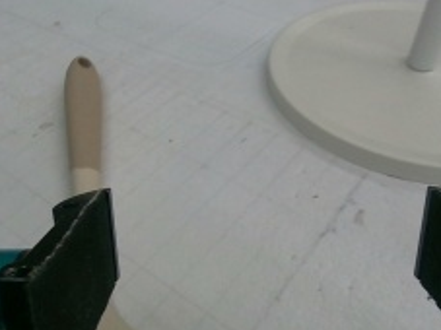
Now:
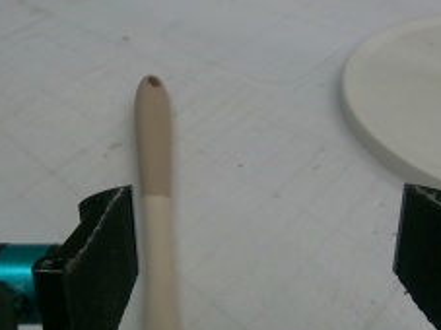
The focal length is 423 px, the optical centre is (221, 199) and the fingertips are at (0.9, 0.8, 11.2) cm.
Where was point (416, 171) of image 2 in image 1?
[337, 141]
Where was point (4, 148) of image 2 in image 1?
out of view
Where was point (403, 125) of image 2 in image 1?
[324, 99]
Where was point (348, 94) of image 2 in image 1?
[275, 73]
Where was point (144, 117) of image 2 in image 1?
[74, 97]
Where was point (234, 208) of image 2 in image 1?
[163, 179]
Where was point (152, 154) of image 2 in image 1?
[82, 131]
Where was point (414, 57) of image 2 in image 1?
[335, 39]
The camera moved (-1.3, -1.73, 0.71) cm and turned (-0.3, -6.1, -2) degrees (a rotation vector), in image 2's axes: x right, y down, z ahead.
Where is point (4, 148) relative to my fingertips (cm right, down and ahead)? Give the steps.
Same point in image 1: out of view, so can't triangulate
Estimated depth ≈ 27.7 cm
Right of the camera = (x - centre x) · depth / focal length = (4 - 221) · 27.7 / 423 = -14.2 cm
Down from the camera = (y - centre y) · depth / focal length = (148 - 199) · 27.7 / 423 = -3.3 cm
Offset = (right, down, depth) - fingertips = (-14.2, -3.3, 27.7) - (0.9, 0.8, 11.2) = (-15.1, -4.1, 16.5) cm
Between the fingers? no
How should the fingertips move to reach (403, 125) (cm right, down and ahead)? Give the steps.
Same point in image 1: (324, 99)
Lens distortion: small
Corrected for the turn = (324, 99) rotated by (0.3, 6.1, 2) degrees = (377, 98)
Parallax in y = 98 - 125 = -27 px
Pixels from centre = 98 - 199 = -101 px
Depth = (focal length · move down - pixels from centre · move ahead) / parallax = (423 · (-1.73) - (-101) · 0.71) / (-27) = (-731.79 - (-71.71)) / (-27) = -660.08 / (-27) = 24.4 cm
Right of the camera = (x - centre x) · depth / focal length = (403 - 221) · 24.4 / 423 = 10.5 cm
Down from the camera = (y - centre y) · depth / focal length = (125 - 199) · 24.4 / 423 = -4.3 cm
Offset = (right, down, depth) - fingertips = (10.5, -4.3, 24.4) - (0.9, 0.8, 11.2) = (9.6, -5.1, 13.2) cm
Between the fingers? no
